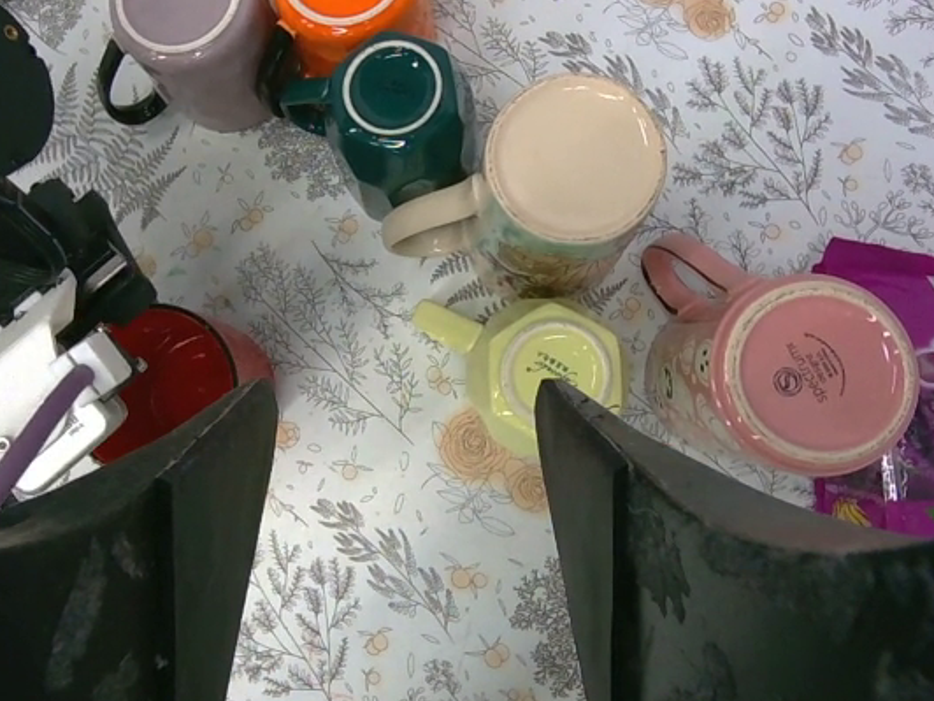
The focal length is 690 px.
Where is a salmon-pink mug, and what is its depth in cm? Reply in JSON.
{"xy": [785, 373], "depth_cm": 28.9}
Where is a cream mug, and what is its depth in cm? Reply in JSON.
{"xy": [567, 183], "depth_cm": 28.1}
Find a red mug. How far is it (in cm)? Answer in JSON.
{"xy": [188, 346], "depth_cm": 38.2}
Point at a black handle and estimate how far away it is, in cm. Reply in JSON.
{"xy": [139, 113], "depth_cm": 43.3}
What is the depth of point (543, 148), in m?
0.283
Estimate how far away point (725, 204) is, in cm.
41.1
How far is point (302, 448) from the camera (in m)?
0.416
